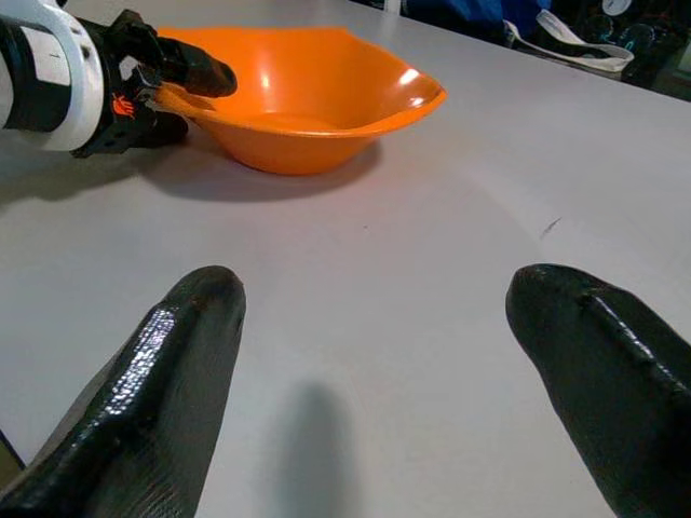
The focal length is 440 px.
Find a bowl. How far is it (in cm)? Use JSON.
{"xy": [313, 98], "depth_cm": 35.2}
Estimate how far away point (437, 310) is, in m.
0.203
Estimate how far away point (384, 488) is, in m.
0.139
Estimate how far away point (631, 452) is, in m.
0.066
